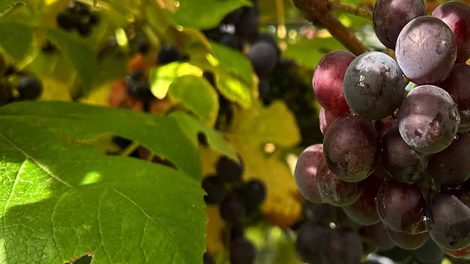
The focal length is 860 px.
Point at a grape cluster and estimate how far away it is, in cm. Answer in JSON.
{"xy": [411, 129], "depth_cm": 24.7}
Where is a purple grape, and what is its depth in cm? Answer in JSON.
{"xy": [425, 50], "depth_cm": 24.9}
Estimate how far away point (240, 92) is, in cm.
35.6
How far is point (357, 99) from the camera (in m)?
0.250
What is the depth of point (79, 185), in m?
0.281
